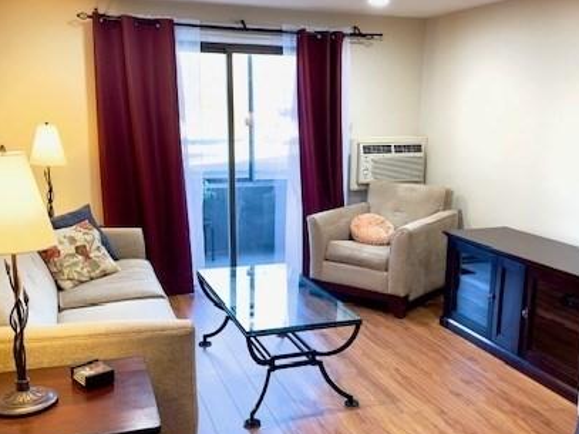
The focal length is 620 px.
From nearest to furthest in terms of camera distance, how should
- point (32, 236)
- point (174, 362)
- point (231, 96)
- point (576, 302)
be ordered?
point (32, 236), point (174, 362), point (576, 302), point (231, 96)

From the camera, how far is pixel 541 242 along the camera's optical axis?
3812 millimetres

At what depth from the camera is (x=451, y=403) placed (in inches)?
122

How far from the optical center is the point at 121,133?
4630 mm

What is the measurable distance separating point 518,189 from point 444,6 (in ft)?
4.81

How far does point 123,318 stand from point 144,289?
44cm

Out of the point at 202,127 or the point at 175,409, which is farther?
the point at 202,127

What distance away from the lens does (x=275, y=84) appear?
201 inches

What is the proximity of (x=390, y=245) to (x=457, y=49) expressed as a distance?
1.76 metres

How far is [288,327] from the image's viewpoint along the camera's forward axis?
2.86 meters

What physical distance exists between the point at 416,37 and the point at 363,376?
321cm

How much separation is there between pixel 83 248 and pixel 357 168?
244cm

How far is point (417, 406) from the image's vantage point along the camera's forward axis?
120 inches

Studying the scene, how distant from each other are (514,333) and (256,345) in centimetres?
151

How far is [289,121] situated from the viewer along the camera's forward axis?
16.7 feet

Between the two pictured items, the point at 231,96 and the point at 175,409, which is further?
the point at 231,96

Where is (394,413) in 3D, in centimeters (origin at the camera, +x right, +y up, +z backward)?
(52, -97, -299)

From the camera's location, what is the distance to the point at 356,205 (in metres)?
5.05

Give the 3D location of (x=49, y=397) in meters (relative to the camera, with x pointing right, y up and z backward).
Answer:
(-0.77, -0.58, -1.98)

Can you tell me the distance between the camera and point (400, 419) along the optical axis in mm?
2929

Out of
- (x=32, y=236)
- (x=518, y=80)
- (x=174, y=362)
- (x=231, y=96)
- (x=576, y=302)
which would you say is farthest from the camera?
(x=231, y=96)

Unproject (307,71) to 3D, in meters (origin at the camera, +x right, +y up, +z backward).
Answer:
(0.15, 1.15, -4.98)

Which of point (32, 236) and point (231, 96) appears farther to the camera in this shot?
point (231, 96)
